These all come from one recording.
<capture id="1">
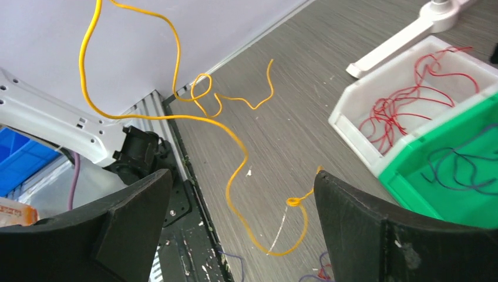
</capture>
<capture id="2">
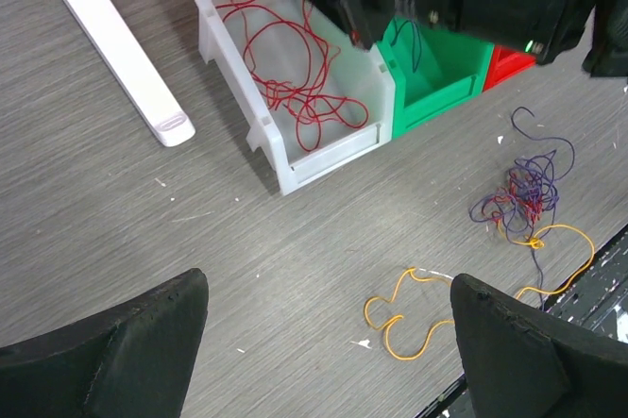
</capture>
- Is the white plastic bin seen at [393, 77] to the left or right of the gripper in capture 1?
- right
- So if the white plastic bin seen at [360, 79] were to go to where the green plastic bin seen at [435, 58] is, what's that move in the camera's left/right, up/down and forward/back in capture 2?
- right by 8.8 cm, up by 5.1 cm and forward by 7.7 cm
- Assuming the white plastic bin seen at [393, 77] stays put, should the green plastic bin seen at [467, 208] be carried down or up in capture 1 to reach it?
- up
